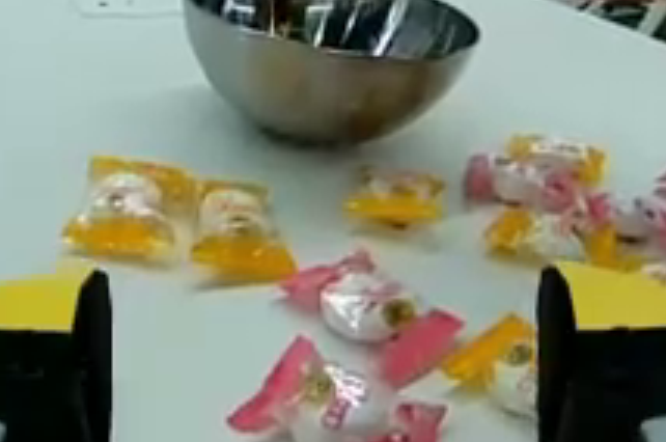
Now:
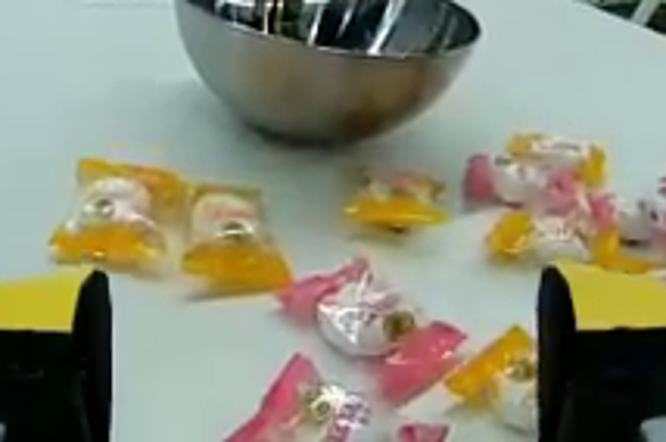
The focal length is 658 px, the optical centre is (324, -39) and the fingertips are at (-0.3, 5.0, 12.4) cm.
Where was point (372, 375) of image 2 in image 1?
[372, 358]
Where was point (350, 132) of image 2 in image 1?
[352, 133]
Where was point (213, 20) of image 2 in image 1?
[220, 24]
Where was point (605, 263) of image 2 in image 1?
[601, 259]
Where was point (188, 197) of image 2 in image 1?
[196, 192]
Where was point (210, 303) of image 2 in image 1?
[215, 292]
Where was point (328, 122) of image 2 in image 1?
[331, 123]
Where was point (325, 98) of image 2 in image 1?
[328, 99]
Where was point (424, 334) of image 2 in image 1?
[423, 321]
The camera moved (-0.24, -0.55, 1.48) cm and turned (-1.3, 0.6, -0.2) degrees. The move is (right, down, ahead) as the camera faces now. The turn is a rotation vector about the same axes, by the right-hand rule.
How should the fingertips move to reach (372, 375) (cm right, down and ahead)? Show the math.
Same point in image 1: (372, 358)
Lens distortion: too large to triangulate
Depth ≈ 21.9 cm
Right of the camera ≈ 1.9 cm
Down from the camera ≈ 16.1 cm
From the fingertips = (right, down, depth) − fingertips = (1.9, 16.1, 21.9) − (-0.3, 5.0, 12.4) = (2.2, 11.1, 9.5) cm
Would the fingertips close on that exact spot? no
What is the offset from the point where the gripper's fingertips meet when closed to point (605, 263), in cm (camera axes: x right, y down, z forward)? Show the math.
Same point in image 1: (601, 259)
Lens distortion: too large to triangulate
Depth ≈ 29.6 cm
Right of the camera ≈ 14.7 cm
Down from the camera ≈ 15.8 cm
From the fingertips = (right, down, depth) − fingertips = (14.7, 15.8, 29.6) − (-0.3, 5.0, 12.4) = (15.0, 10.8, 17.2) cm
Would the fingertips close on that exact spot? no
